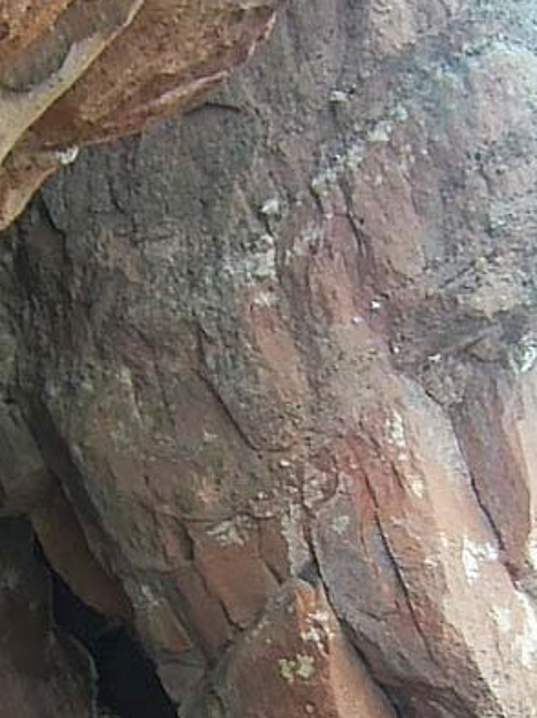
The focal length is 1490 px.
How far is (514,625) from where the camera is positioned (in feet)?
16.4

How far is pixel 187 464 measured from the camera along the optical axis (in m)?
5.12

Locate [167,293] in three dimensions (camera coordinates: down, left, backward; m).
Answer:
(-0.22, 0.35, -5.13)

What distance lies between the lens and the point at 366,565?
4954 mm

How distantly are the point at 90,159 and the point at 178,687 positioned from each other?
192cm

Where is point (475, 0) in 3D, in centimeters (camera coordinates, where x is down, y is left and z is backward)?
(-124, -72, -537)

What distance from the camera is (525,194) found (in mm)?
5130

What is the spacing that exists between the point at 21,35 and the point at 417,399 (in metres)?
2.82

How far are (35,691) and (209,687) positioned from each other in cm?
82

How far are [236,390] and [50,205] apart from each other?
37.7 inches

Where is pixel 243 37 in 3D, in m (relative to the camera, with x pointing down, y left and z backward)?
(-0.77, 0.06, -3.66)

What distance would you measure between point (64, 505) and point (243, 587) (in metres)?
0.84

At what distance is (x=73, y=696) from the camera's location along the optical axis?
5.82 metres

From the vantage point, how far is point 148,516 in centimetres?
518

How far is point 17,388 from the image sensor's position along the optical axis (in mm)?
5353

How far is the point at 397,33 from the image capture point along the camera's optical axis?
17.1 feet

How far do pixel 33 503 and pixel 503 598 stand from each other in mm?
1773

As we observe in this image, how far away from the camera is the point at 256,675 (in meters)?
5.07
